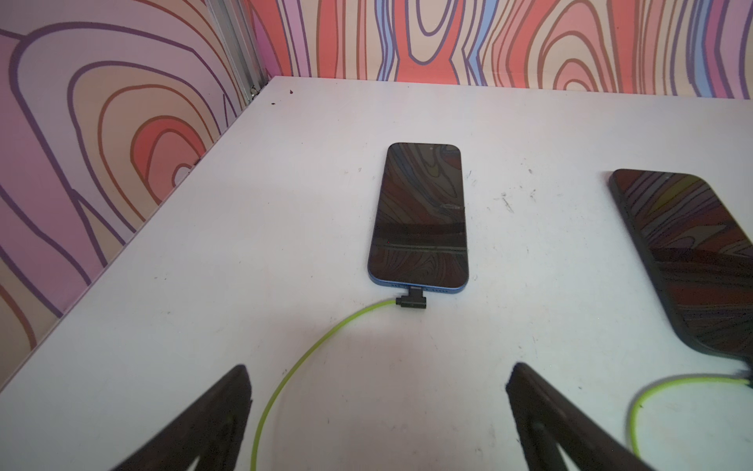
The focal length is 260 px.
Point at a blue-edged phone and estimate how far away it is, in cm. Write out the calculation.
Position in the image: (419, 241)
Opposite edges: (376, 215), (465, 219)
Apparent size = √((465 − 376)² + (219 − 215)²) = 89 px
Physical size ≈ 7.0 cm
Distance = focal length × physical size / apparent size = 260 × 7.0 / 89 = 20.4 cm
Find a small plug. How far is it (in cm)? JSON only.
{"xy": [414, 300], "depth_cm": 17.1}
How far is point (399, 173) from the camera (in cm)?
24.1
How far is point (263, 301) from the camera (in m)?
0.182
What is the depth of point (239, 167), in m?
0.270
